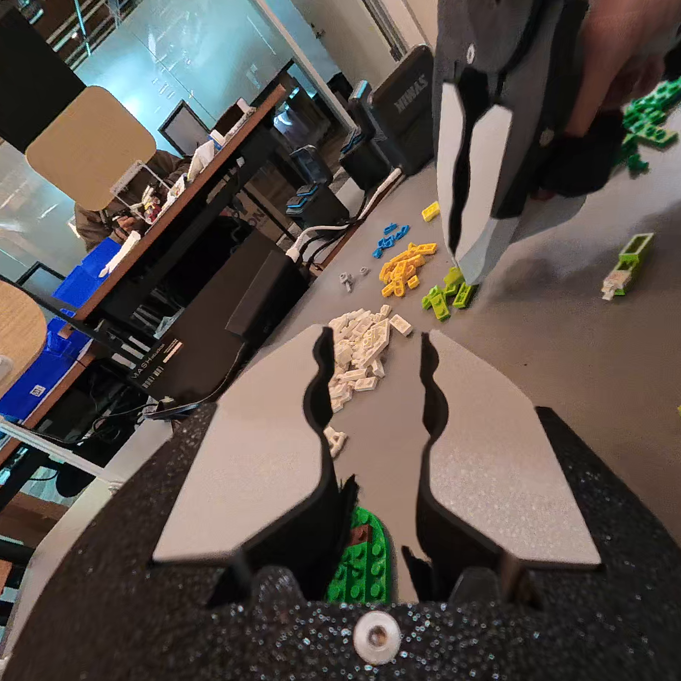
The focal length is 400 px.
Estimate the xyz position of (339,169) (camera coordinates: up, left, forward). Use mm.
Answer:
(1673, -34, 4051)

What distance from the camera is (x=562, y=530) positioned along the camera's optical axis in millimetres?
61

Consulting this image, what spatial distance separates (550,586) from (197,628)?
49 mm

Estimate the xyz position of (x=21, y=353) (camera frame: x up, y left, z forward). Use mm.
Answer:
(-12, 250, 339)

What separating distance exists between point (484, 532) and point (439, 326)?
190 millimetres

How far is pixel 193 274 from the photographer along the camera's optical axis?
5.662 feet

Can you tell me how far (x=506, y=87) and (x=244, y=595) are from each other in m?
0.18

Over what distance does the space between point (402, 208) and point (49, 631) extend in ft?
1.32

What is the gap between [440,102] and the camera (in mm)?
199

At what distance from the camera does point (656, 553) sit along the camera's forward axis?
5.7 centimetres

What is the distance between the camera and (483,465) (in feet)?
0.24

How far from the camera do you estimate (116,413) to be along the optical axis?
5.736ft

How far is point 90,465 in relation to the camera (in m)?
0.38

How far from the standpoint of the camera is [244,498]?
7.1 cm

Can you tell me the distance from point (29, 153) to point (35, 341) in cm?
130.1

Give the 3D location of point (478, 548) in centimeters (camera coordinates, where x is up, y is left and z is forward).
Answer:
(-3.5, -2.3, 6.1)

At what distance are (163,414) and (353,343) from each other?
0.910 ft

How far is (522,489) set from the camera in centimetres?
6.9
